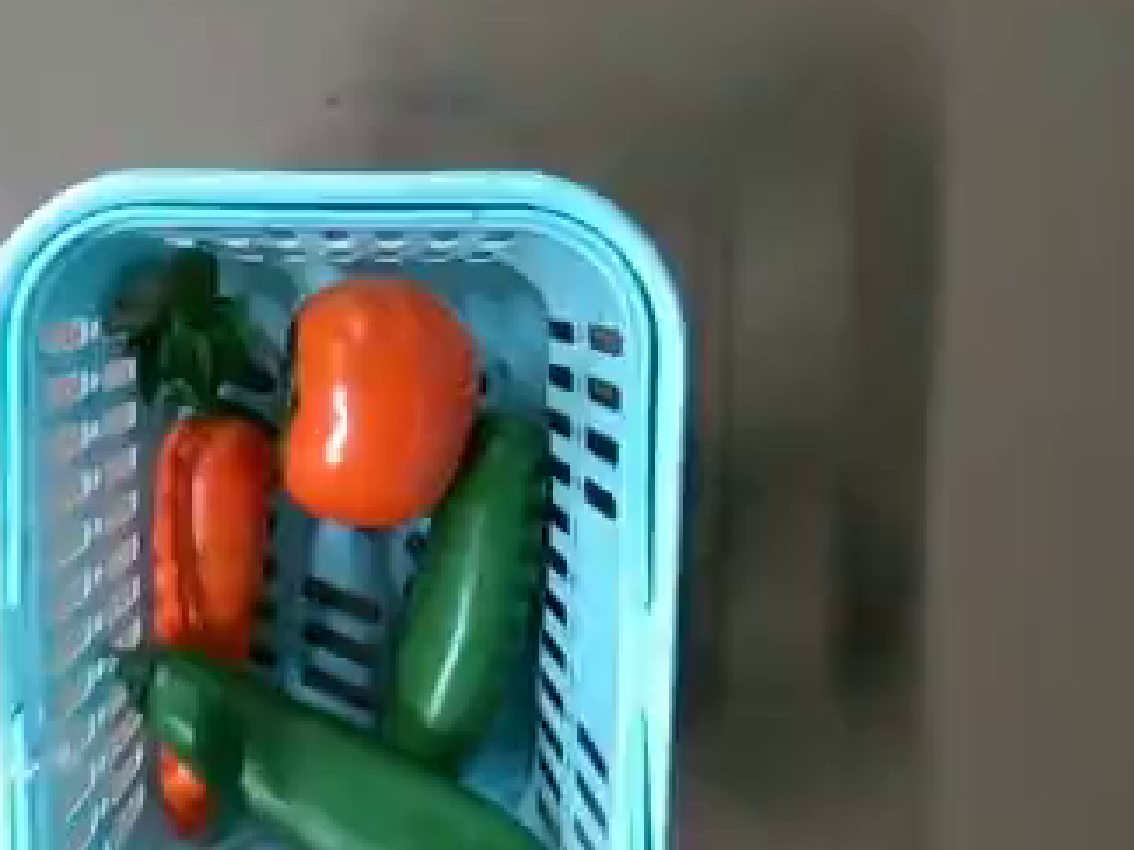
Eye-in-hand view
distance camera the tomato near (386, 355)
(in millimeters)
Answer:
~454 millimeters.
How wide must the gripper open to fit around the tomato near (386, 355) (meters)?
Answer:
~0.062 meters.
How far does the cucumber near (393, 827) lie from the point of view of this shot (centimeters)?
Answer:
~47.1 centimeters.
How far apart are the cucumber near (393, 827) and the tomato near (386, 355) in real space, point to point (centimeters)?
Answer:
~16.4 centimeters.
